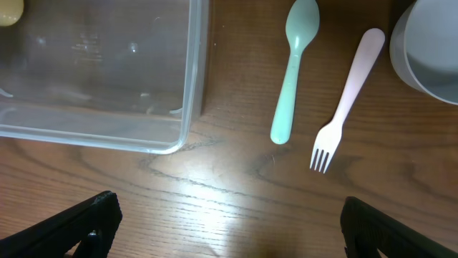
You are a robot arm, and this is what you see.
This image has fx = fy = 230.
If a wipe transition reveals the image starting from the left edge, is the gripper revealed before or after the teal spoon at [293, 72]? before
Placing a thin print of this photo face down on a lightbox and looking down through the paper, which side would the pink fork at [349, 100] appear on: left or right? left
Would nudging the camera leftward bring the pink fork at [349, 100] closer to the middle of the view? no
